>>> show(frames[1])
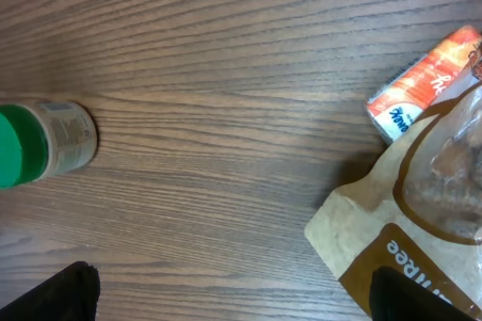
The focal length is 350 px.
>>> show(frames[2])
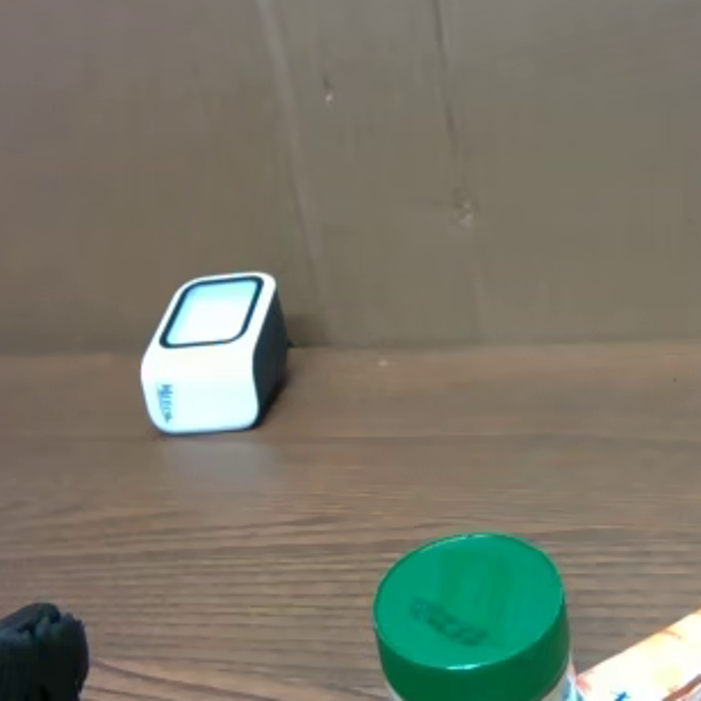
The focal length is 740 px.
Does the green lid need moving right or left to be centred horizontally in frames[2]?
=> Left.
